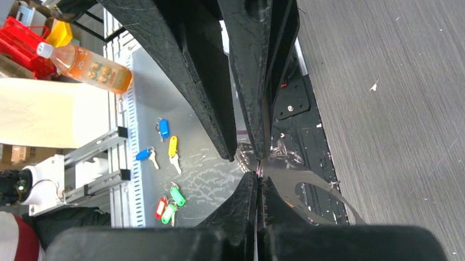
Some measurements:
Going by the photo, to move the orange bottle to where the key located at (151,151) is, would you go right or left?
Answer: Right.
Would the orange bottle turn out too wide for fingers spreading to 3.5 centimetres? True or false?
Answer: True.
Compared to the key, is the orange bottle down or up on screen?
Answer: Up.
